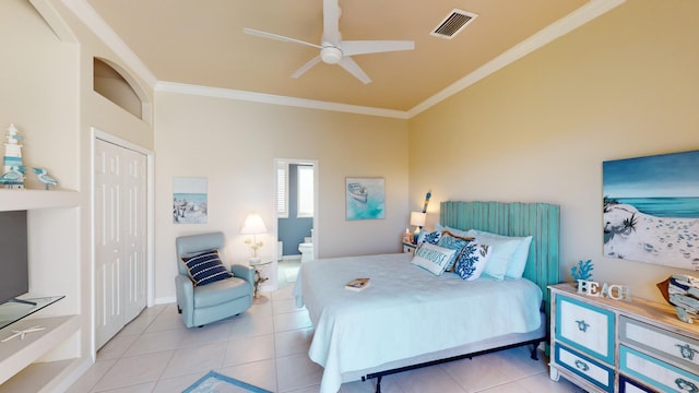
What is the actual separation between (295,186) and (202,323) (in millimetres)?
3923

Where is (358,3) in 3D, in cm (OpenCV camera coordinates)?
(8, -158, 217)

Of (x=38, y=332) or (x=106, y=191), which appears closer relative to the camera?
(x=38, y=332)

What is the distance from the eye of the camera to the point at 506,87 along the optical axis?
297 centimetres

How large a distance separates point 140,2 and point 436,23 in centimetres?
253

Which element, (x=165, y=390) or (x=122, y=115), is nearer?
(x=165, y=390)

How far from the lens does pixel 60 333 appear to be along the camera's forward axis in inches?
78.0

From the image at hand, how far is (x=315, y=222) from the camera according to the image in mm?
4449

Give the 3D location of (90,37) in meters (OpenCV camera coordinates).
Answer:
(-2.32, -1.42, 2.36)

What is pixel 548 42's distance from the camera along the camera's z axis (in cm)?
254

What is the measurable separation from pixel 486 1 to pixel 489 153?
63.4 inches

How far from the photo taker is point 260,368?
2291mm

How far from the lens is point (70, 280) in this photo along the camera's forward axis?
2.16m

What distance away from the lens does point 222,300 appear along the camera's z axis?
9.78 ft

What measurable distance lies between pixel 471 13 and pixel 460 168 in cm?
190

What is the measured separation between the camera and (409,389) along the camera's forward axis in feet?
6.72

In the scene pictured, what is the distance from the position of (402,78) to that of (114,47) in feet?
10.5

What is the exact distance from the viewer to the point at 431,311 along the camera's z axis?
6.61 feet

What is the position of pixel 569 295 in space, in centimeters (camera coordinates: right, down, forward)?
(168, 75, 202)

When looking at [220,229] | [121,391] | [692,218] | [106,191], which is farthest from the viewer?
[220,229]

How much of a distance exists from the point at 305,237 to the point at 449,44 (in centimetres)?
497

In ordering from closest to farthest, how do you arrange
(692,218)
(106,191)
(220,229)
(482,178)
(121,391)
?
(692,218) → (121,391) → (106,191) → (482,178) → (220,229)

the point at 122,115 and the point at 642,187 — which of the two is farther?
the point at 122,115
